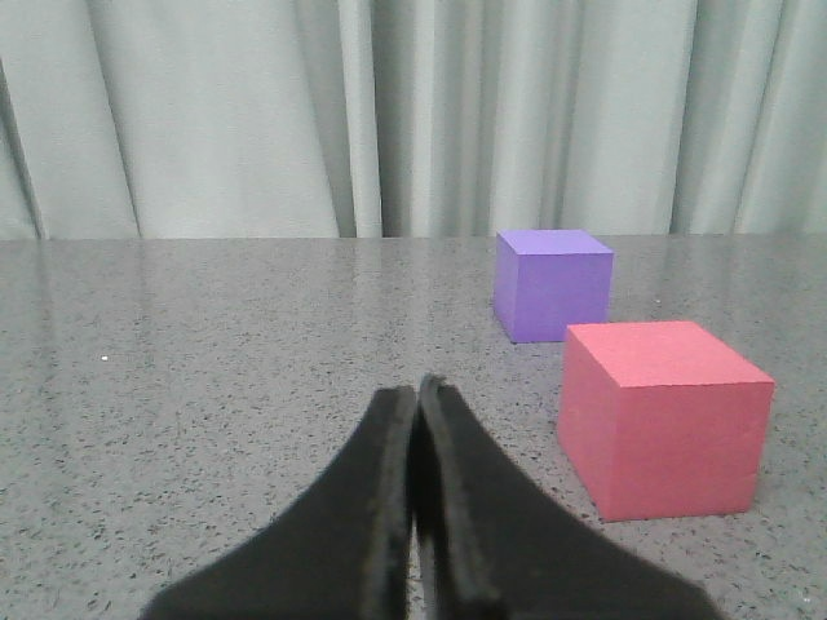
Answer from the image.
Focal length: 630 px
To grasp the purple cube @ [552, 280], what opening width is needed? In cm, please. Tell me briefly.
The estimated width of the purple cube @ [552, 280] is 8 cm.
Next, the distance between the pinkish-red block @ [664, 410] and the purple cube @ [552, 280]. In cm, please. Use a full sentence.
The vector from the pinkish-red block @ [664, 410] to the purple cube @ [552, 280] has a length of 17 cm.
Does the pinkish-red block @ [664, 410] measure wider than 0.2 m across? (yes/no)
No
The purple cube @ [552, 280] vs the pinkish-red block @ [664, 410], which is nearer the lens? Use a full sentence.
Out of the purple cube @ [552, 280] and the pinkish-red block @ [664, 410], closest to the camera is the pinkish-red block.
